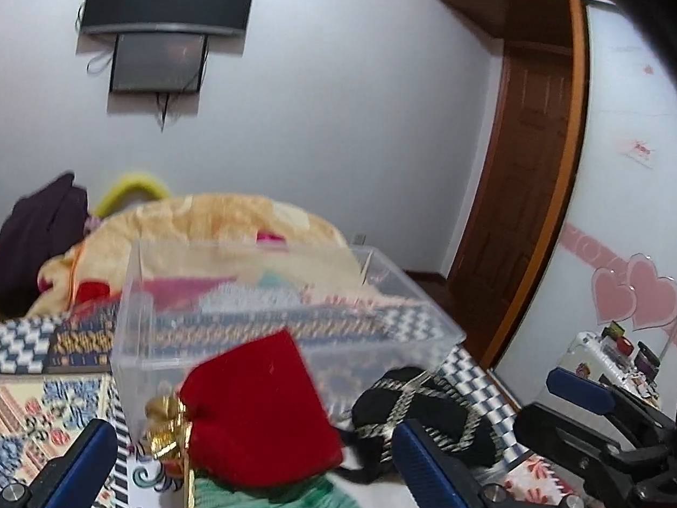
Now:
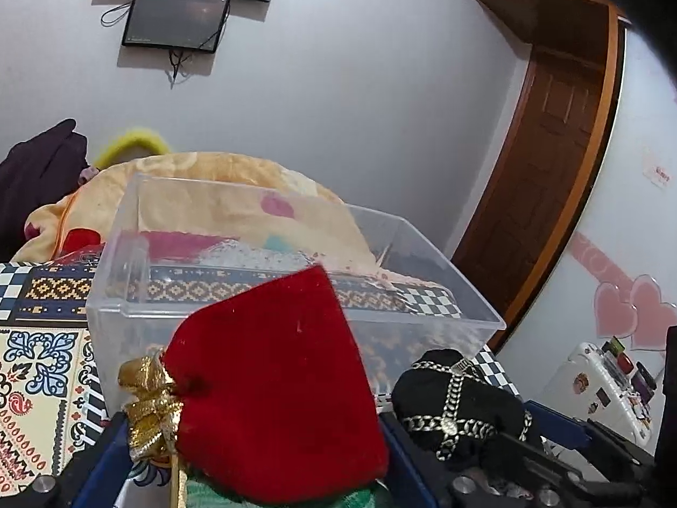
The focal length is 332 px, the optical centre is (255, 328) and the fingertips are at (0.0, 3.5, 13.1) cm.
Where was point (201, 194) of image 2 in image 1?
[199, 239]
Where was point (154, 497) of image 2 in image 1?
[171, 500]
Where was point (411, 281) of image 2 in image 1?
[394, 301]
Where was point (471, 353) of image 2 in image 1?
[435, 366]
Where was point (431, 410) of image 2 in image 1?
[378, 421]
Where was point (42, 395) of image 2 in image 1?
[77, 429]
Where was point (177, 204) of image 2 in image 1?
[178, 251]
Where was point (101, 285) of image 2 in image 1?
[119, 343]
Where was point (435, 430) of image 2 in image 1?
[378, 436]
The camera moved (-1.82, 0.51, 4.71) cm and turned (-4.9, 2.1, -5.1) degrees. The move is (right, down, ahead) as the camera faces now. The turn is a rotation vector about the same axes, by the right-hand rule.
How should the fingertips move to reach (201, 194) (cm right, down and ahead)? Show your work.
Same point in image 1: (199, 239)
Lens distortion: too large to triangulate
Estimated depth: about 24.3 cm
Right of the camera: about -4.3 cm
Down from the camera: about -10.5 cm
Offset = (right, down, depth) - fingertips = (-4.3, -10.5, 24.3) - (0.0, 3.5, 13.1) = (-4.3, -14.0, 11.2) cm
Between the fingers? no
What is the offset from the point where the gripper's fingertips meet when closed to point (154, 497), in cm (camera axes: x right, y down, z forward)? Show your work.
Same point in image 1: (171, 500)
Lens distortion: too large to triangulate
Estimated depth: about 13.5 cm
Right of the camera: about -4.7 cm
Down from the camera: about 7.9 cm
Offset = (right, down, depth) - fingertips = (-4.7, 7.9, 13.5) - (0.0, 3.5, 13.1) = (-4.7, 4.4, 0.4) cm
Between the fingers? no
